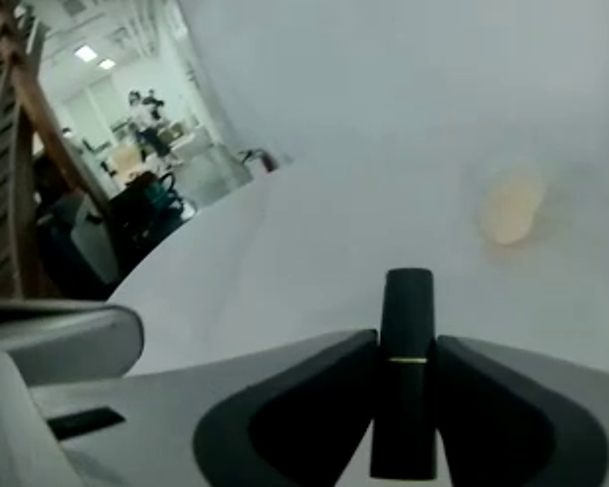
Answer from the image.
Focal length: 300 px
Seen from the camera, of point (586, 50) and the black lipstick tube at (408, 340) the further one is point (586, 50).
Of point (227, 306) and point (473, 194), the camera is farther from point (227, 306).
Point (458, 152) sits 27.3 cm from the camera.
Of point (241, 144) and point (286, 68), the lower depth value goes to point (286, 68).
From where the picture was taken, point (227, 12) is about 104.1 cm away.
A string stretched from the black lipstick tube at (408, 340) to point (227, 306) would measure 18.8 cm.
